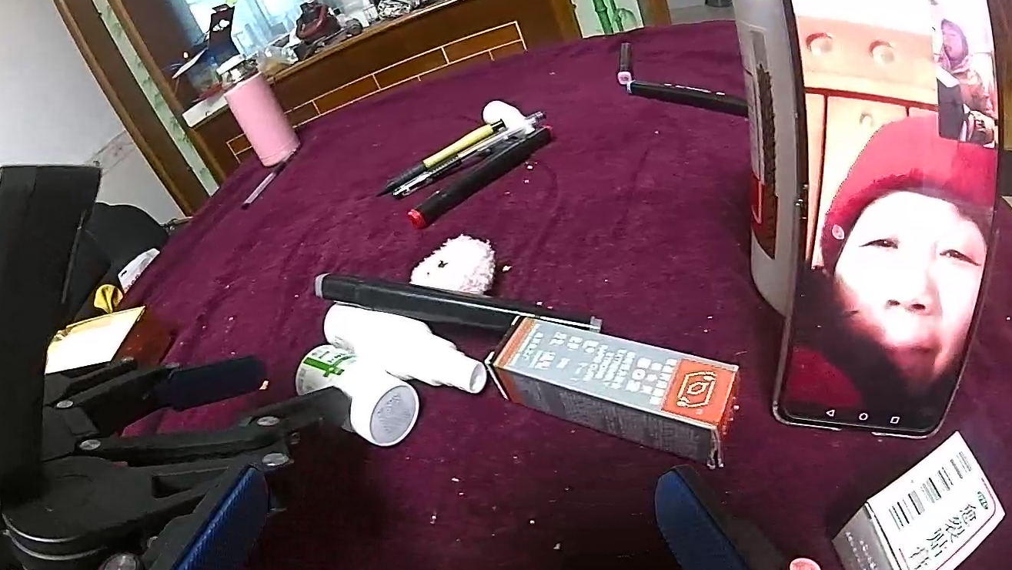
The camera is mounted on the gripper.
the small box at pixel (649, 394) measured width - 35 millimeters
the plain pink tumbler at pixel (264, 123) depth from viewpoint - 609 millimeters
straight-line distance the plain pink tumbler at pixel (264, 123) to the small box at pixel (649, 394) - 666 millimeters
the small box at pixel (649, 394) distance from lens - 150 millimeters
